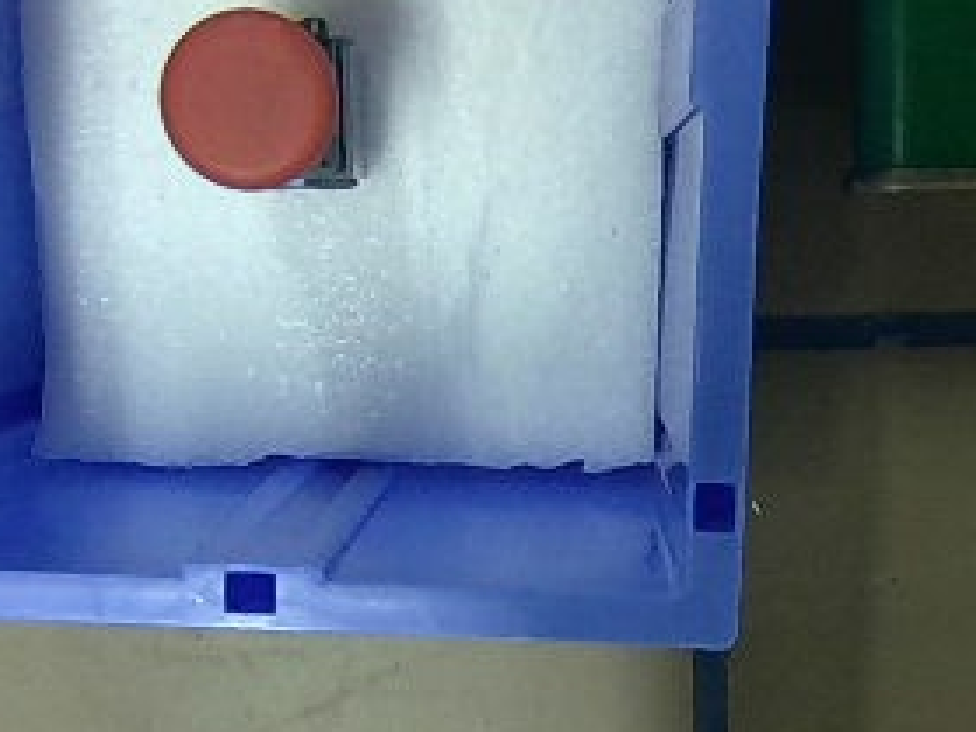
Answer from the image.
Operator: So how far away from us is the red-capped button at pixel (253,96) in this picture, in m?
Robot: 0.347
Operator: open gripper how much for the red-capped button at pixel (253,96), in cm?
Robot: 3.7
